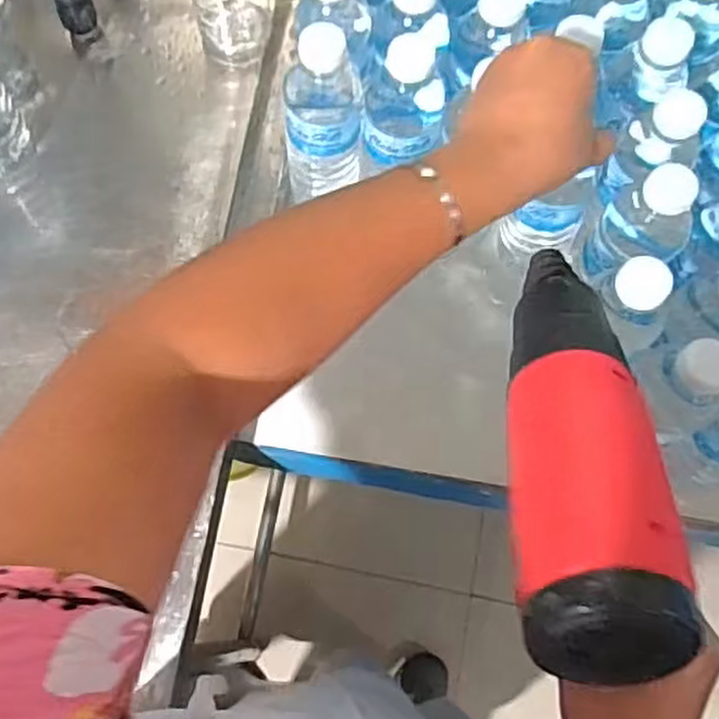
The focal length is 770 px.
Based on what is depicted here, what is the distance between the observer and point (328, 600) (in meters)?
1.391

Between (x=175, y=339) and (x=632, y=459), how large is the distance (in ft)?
0.687

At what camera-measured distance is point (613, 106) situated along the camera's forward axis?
58.3 cm

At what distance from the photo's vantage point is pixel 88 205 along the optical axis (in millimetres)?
684

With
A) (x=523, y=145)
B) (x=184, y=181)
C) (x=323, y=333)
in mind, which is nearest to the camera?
(x=323, y=333)

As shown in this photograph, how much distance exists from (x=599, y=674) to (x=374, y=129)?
0.398m

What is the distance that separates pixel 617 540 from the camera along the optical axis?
1.041 ft

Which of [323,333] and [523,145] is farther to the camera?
[523,145]

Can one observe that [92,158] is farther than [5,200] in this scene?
Yes

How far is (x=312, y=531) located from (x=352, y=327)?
109.0cm

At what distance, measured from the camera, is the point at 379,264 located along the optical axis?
14.57 inches

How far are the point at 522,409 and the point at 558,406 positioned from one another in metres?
0.020

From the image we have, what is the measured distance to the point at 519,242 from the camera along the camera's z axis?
0.652 m

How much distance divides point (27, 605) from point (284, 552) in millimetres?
1224

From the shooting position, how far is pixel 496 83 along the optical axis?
0.435 m

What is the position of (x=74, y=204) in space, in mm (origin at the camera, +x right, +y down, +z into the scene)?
(-242, -130, 653)

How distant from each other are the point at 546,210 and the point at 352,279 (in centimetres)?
23.5

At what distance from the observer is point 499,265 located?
64.7 cm

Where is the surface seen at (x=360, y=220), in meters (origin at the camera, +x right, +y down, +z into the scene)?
(0.000, -0.065, 0.366)

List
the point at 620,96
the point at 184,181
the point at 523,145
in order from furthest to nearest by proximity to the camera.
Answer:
1. the point at 184,181
2. the point at 620,96
3. the point at 523,145

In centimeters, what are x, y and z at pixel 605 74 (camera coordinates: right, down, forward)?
(18.0, -20.7, 58.0)

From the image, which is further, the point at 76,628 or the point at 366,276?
the point at 366,276

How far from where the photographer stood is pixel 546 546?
32.6 centimetres
